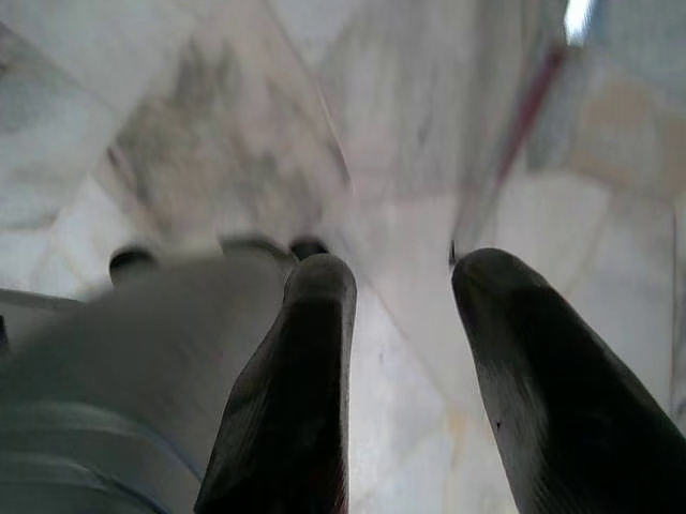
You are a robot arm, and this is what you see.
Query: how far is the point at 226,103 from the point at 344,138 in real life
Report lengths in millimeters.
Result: 172 mm
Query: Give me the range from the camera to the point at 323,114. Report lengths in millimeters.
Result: 594 mm
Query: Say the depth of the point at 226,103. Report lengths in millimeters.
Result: 600 mm
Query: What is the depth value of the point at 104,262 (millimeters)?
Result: 641 mm
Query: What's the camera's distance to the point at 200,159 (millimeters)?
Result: 612 mm
